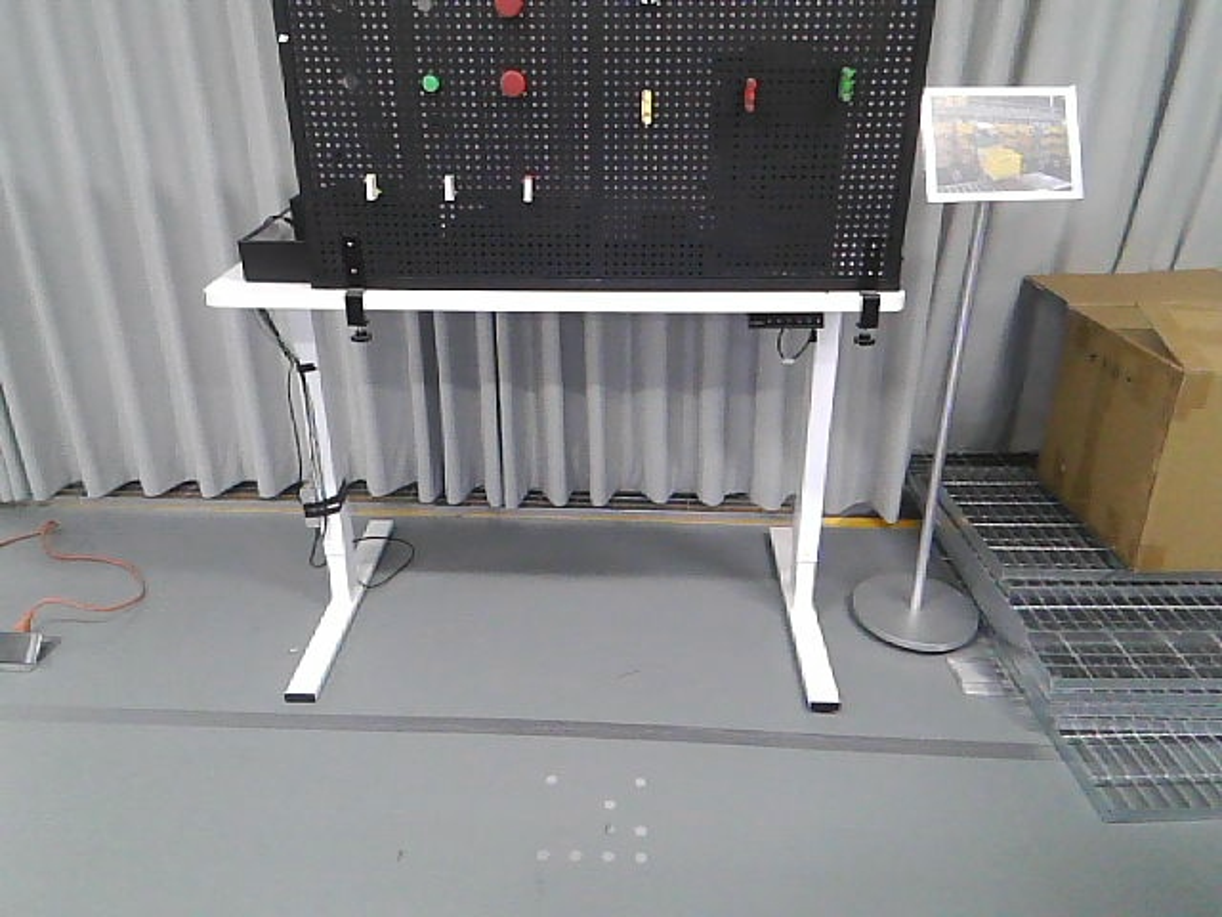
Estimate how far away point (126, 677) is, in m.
1.983
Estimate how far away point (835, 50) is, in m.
1.403
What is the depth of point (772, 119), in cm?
146.6
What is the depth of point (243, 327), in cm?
244.2
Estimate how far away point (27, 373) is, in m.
2.443
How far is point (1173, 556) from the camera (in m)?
1.900
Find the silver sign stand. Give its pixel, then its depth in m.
(904, 612), 2.166 m
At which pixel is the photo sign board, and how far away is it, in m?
(1003, 144), 1.715 m
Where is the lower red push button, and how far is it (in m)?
(514, 83), 1.429 m
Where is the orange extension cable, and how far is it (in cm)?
(31, 618), 208.0 cm
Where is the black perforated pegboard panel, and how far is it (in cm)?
(430, 144), 149.1 cm
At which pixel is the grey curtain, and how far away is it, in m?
(138, 138), 2.226 m
